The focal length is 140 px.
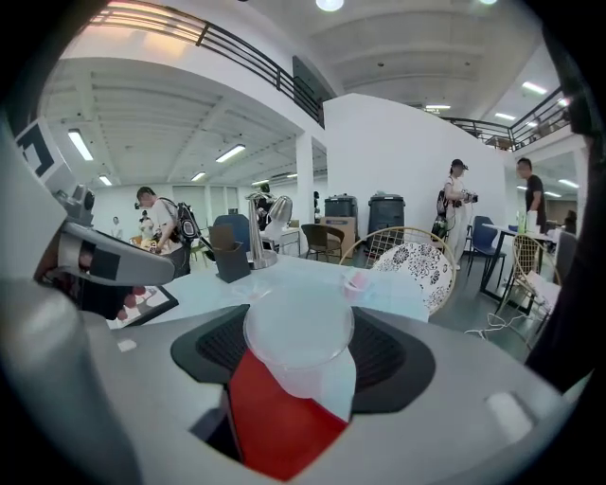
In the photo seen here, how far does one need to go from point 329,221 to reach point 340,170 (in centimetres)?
143.6

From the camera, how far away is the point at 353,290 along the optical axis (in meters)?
0.27

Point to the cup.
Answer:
(298, 343)

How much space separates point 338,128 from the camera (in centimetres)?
278.2

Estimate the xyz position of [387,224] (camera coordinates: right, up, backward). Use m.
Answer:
(1.343, 0.224, -2.026)

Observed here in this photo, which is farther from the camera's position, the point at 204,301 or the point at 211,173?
the point at 211,173

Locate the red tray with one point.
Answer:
(275, 427)

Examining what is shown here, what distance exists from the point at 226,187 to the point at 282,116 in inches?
176.18

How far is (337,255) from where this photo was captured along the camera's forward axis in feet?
7.64

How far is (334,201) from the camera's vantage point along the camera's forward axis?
2454 millimetres

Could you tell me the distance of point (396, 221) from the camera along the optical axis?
1.97 metres

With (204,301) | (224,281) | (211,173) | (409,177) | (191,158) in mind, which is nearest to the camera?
(204,301)

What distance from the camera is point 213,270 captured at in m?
0.45

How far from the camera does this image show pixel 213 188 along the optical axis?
5237 mm

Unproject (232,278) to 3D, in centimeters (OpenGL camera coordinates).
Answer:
(-19.4, -10.9, -37.4)

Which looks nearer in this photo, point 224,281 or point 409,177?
point 224,281

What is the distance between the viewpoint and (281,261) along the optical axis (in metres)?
0.52

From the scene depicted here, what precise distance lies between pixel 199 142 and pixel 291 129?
215.3 cm

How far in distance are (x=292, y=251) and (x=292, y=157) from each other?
327.5cm
